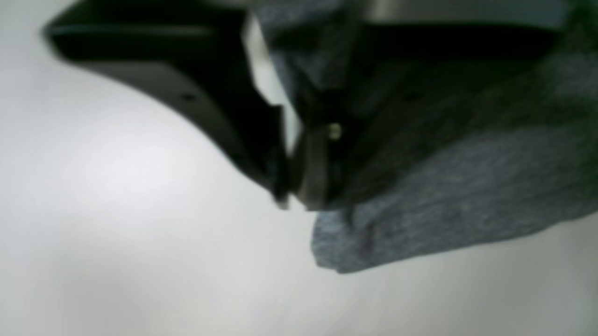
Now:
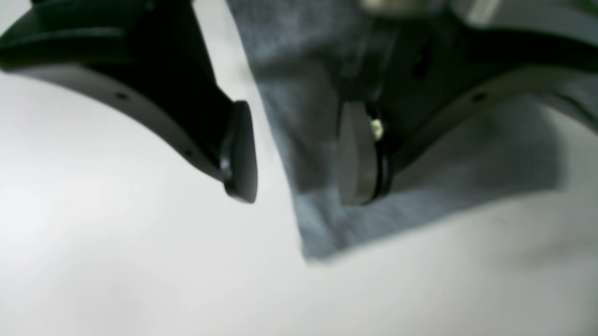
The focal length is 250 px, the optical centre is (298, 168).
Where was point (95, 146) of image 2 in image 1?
[58, 123]
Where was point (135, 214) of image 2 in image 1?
[97, 207]
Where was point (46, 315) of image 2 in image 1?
[20, 307]
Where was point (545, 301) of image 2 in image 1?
out of view
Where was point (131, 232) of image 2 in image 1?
[93, 229]
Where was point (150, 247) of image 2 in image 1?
[112, 249]
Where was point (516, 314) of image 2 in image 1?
out of view
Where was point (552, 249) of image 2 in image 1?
out of view
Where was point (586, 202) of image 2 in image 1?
out of view
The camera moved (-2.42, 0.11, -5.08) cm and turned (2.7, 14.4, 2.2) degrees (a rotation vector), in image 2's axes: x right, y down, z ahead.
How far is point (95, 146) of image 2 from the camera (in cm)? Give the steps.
Match in image 1: (58, 123)
Lens distortion: small
With the camera's turn undone = (58, 123) rotated by (-2.7, -14.4, -2.2) degrees = (-105, 135)
Parallax in x = -105 − 95 = -200 px
Pixels from centre = -105 − 298 = -403 px
Depth = (focal length × move right − pixels from centre × move ahead) ÷ parallax = (250 × (-2.42) − (-403) × (-5.08)) ÷ (-200) = (-605 − 2047.24) ÷ (-200) = -2652.24 ÷ (-200) = 13.3 cm
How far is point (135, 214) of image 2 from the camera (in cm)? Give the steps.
Match in image 1: (97, 207)
Lens distortion: small
With the camera's turn undone = (97, 207) rotated by (-2.7, -14.4, -2.2) degrees = (-37, 245)
Parallax in x = -37 − 135 = -172 px
Pixels from centre = -37 − 298 = -335 px
Depth = (focal length × move right − pixels from centre × move ahead) ÷ parallax = (250 × (-2.42) − (-335) × (-5.08)) ÷ (-172) = (-605 − 1701.8) ÷ (-172) = -2306.8 ÷ (-172) = 13.4 cm
